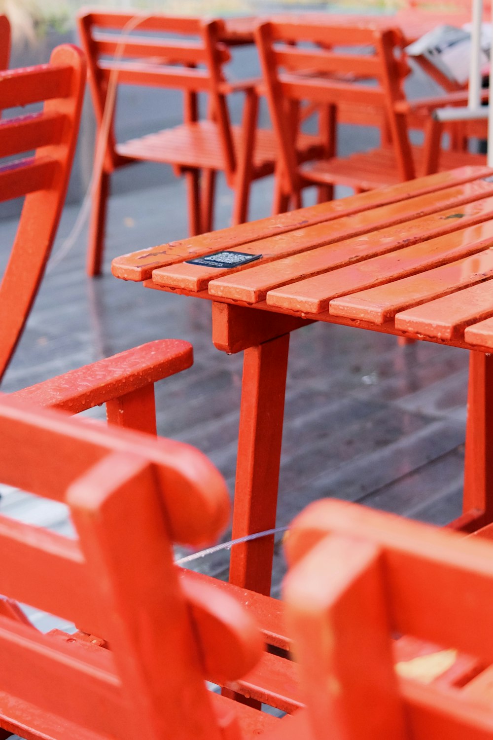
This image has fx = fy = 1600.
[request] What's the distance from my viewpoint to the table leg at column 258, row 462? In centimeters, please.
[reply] 305.1 centimeters
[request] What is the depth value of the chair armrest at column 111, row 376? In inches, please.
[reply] 109.2 inches
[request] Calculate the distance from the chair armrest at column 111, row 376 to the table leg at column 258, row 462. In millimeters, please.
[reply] 413 millimeters
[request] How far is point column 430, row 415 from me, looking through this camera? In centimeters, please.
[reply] 414.6 centimeters
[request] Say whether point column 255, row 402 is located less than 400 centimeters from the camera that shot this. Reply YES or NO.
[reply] YES
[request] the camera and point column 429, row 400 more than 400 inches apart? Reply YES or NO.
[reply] NO
